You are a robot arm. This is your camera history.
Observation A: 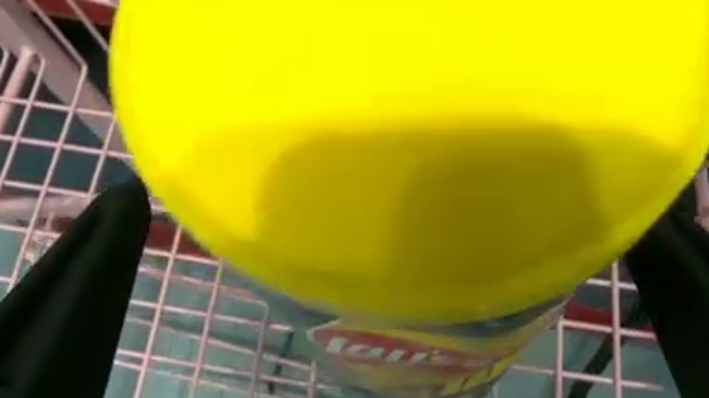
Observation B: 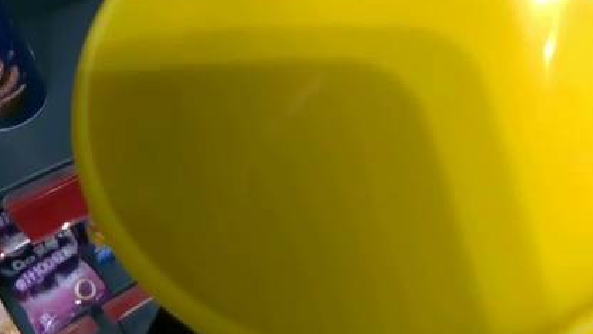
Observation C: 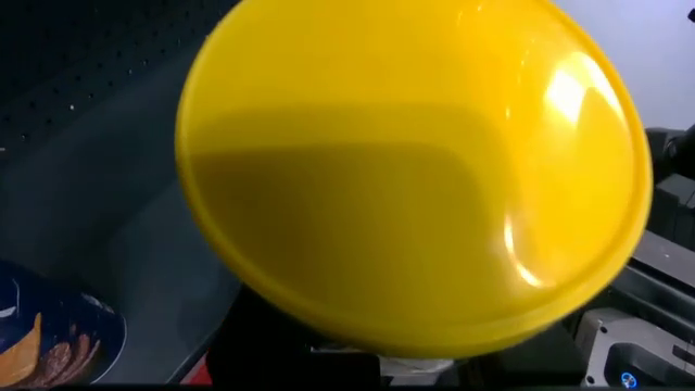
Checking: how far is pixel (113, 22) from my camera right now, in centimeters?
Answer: about 37.8 centimetres
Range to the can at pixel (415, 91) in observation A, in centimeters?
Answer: about 6.7 centimetres
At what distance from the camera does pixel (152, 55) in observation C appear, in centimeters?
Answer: about 43.1 centimetres
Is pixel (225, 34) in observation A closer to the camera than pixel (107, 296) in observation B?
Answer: yes
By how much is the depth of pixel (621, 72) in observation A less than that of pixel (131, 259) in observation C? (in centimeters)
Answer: 24.8 centimetres
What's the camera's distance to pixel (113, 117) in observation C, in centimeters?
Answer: about 40.1 centimetres
